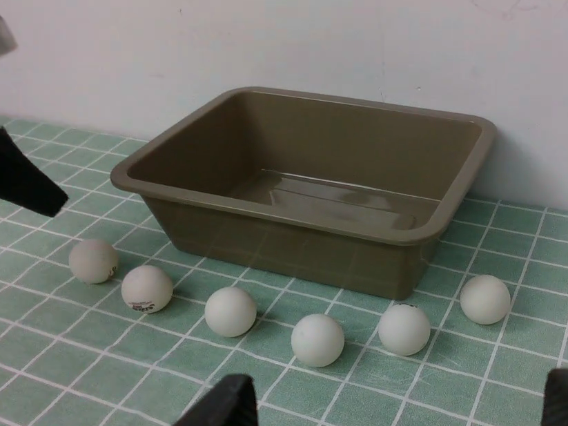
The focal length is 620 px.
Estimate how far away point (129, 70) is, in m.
0.762
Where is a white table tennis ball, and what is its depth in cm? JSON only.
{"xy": [485, 298], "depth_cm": 49.3}
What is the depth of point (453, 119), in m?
0.622
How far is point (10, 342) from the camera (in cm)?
51.7
